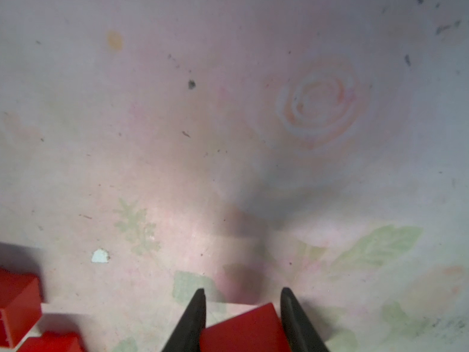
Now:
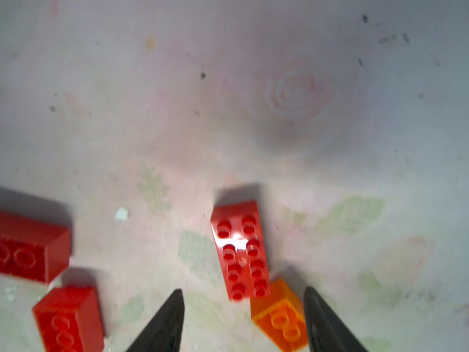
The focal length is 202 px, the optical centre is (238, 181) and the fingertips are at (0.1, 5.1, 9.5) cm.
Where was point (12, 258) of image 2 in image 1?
out of view
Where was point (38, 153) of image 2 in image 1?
out of view
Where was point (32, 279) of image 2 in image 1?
out of view
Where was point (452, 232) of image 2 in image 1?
out of view
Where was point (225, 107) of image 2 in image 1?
[223, 125]
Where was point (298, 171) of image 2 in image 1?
[318, 200]
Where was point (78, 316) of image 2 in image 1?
out of view
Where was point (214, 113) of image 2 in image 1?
[209, 133]
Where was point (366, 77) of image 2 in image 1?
[413, 80]
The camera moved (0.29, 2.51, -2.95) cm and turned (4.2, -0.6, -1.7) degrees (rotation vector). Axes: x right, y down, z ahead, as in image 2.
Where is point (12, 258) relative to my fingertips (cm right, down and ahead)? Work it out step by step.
Same point in image 1: out of view, so can't triangulate
Depth ≈ 12.8 cm
Right of the camera ≈ -14.4 cm
Down from the camera ≈ 4.5 cm
From the fingertips = (right, down, depth) - fingertips = (-14.4, 4.5, 12.8) - (0.1, 5.1, 9.5) = (-14.5, -0.6, 3.3) cm
Would the fingertips close on that exact spot? no
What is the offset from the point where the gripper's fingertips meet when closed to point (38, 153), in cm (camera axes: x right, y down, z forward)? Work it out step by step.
Same point in image 1: out of view, so can't triangulate
Depth ≈ 13.1 cm
Right of the camera = (x - centre x) * depth / focal length = (38 - 238) * 13.1 / 202 = -13.0 cm
Down from the camera = (y - centre y) * depth / focal length = (153 - 181) * 13.1 / 202 = -1.8 cm
From the fingertips = (right, down, depth) - fingertips = (-13.0, -1.8, 13.1) - (0.1, 5.1, 9.5) = (-13.1, -6.9, 3.6) cm
Would the fingertips close on that exact spot? no
